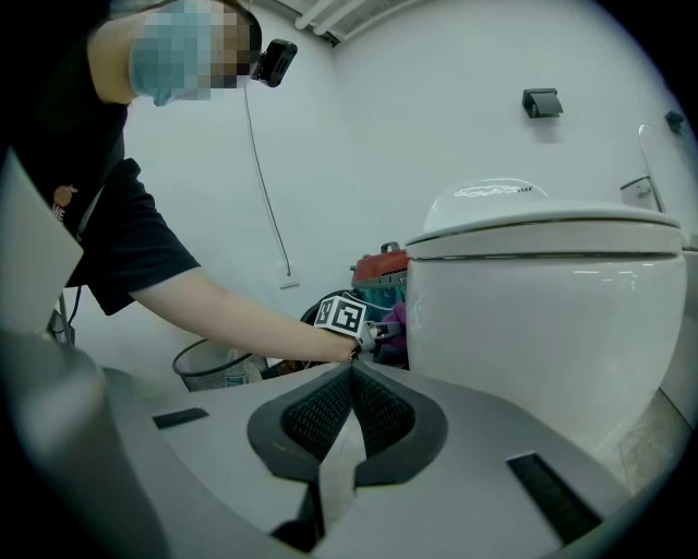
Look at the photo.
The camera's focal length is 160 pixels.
**Work out how far the purple cloth at pixel (399, 313) is from the camera's viewpoint. [inches] No need to be exact. Return JSON.**
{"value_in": 15}

**Of the point at (406, 392) and the point at (363, 210), which lies nearer to the camera? Return JSON.**
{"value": "point at (406, 392)"}

**Next, the distance between the point at (240, 210) and the purple cloth at pixel (399, 313). [inches] No need to be exact. Return JSON.**
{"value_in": 25}

**How far is the point at (346, 130) from where the picture was taken? [inches] No need to be exact. Return JSON.**
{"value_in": 32}

